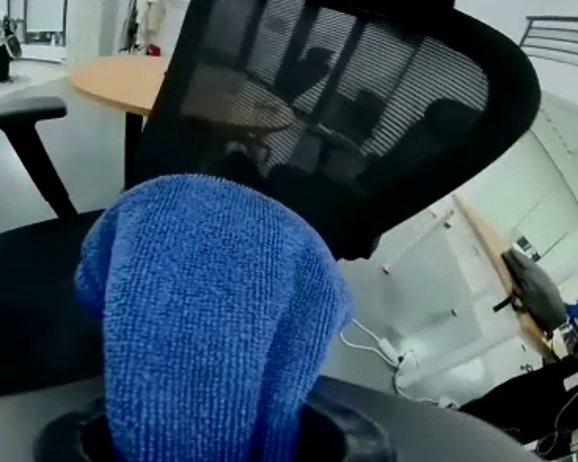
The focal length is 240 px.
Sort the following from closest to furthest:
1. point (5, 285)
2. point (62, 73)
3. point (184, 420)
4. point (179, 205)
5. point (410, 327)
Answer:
point (184, 420) < point (179, 205) < point (5, 285) < point (410, 327) < point (62, 73)

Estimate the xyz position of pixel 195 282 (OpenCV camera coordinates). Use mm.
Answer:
(-25, 14, 59)

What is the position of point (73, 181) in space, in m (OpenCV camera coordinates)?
(-1.380, -0.362, 1.120)

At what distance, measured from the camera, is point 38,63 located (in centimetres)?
250.5

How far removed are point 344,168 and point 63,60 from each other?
6.064 m

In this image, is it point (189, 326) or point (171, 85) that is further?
point (171, 85)

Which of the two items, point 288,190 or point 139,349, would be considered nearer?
point 139,349

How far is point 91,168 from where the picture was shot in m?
1.276

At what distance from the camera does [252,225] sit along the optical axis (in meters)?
0.077

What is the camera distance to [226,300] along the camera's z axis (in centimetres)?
6.1

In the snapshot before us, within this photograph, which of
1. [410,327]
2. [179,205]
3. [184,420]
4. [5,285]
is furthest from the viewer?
[410,327]

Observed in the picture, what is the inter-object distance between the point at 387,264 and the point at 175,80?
195.8 centimetres

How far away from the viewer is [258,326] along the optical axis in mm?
62

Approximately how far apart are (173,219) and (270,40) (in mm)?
313

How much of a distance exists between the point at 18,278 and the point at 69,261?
11.3 centimetres

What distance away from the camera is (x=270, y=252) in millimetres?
76

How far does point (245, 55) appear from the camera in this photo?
27.9 centimetres

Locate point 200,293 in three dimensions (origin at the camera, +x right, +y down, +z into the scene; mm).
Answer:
(-23, 17, 59)

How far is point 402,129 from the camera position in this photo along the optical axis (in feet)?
0.801

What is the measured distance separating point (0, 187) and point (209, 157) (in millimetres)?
1737

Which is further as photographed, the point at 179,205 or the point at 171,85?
the point at 171,85

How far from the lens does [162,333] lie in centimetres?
5.1

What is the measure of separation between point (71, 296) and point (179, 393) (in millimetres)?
446
